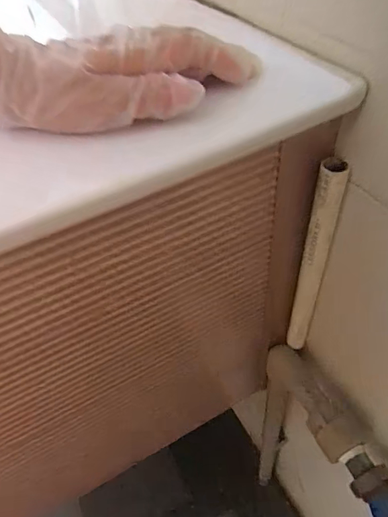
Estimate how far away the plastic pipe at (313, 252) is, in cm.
35.9
